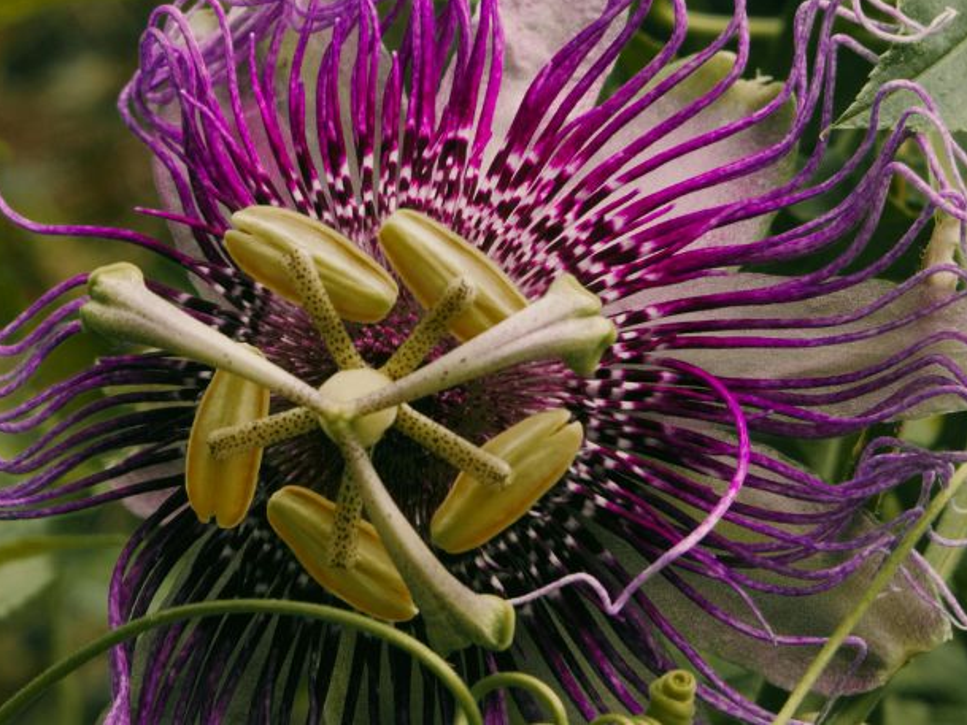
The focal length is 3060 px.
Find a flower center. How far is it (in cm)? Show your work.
Pixel: (372, 402)
Edge pixels: (119, 264), (529, 506)
Span in the image = sqrt((529 - 119)^2 + (506 - 264)^2) = 476 px
Real span ≈ 2.7 cm
Distance = focal length * real span / span in the image = 3060 * 2.7 / 476 = 17.4 cm
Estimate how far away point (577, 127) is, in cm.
18.6
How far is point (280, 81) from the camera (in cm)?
19.3
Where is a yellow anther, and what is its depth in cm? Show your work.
Pixel: (326, 254)
Edge pixels: (229, 222), (397, 300)
Span in the image = sqrt((397 - 229)^2 + (300 - 222)^2) = 185 px
Real span ≈ 1.1 cm
Distance = focal length * real span / span in the image = 3060 * 1.1 / 185 = 18.2 cm
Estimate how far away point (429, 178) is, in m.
0.189
